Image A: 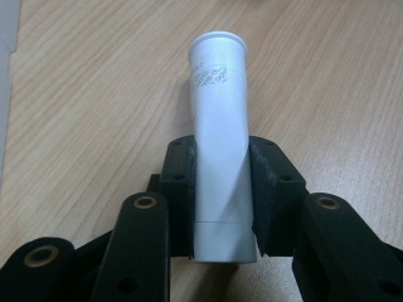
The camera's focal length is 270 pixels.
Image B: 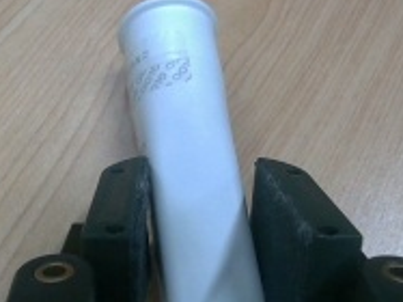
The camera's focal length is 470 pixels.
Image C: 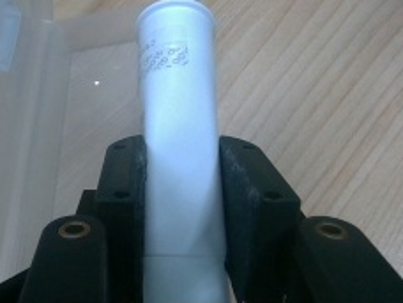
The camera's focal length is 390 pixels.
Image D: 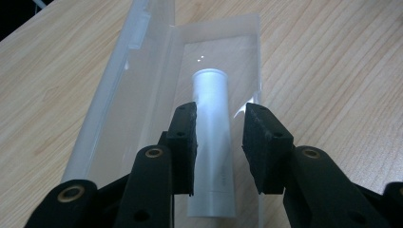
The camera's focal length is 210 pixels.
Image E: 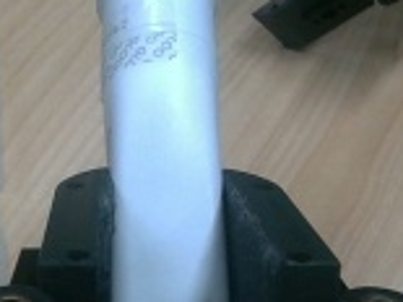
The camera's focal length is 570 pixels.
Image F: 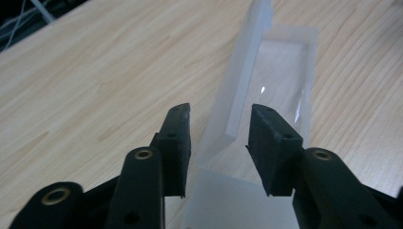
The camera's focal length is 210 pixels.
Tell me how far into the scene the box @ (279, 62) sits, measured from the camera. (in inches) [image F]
8.5 inches
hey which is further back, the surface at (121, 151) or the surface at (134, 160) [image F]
the surface at (121, 151)
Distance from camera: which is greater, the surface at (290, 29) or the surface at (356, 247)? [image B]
the surface at (290, 29)
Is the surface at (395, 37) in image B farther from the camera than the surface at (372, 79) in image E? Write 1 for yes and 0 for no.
0
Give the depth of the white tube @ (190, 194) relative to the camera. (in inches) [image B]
3.5 inches
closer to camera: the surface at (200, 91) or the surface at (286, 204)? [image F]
the surface at (286, 204)
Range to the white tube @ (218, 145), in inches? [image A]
3.6 inches
